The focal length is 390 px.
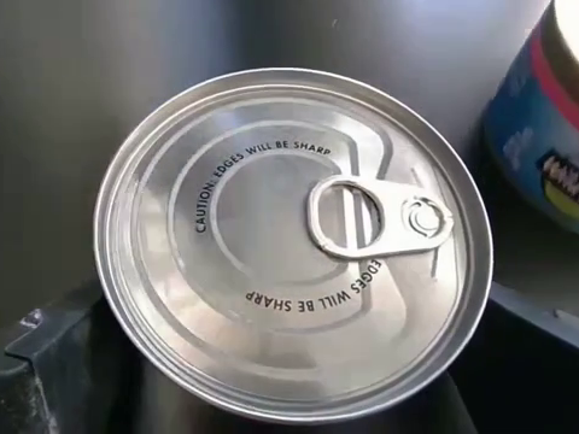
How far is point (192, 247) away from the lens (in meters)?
0.081

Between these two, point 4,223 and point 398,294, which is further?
point 4,223

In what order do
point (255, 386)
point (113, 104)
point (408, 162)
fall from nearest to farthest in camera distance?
1. point (255, 386)
2. point (408, 162)
3. point (113, 104)

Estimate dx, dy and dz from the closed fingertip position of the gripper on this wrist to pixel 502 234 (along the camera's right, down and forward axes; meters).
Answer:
(0.066, -0.013, 0.021)

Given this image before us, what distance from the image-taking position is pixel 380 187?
3.56 inches

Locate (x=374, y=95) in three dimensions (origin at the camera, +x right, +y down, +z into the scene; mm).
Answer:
(21, -30, 101)

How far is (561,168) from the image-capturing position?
0.118 metres

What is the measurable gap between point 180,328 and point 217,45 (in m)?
0.129

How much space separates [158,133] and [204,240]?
3.0cm

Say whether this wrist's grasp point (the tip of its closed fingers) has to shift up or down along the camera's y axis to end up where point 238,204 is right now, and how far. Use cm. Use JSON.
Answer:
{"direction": "up", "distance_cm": 2.1}

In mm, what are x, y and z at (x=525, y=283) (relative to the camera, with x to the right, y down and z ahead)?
(70, 20, 124)

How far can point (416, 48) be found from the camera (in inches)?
6.74

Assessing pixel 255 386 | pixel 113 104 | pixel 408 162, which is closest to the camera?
pixel 255 386

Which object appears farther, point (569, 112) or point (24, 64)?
point (24, 64)

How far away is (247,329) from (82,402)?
0.111ft

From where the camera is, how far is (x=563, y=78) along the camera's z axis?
108mm

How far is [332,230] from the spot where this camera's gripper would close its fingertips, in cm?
3.0

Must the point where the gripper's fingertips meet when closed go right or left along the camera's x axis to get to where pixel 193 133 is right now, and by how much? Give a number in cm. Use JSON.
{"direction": "left", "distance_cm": 2.4}

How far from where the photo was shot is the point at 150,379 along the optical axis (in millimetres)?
97

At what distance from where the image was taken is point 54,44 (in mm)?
157

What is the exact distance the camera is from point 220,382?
0.235ft

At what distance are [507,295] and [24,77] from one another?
0.177 m

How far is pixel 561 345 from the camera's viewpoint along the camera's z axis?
2.65 inches

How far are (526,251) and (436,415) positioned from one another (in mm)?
61

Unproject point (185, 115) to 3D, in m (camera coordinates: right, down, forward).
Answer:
(-0.026, -0.025, 0.095)

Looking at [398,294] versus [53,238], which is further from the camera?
[53,238]

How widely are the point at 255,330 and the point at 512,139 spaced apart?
0.105 m
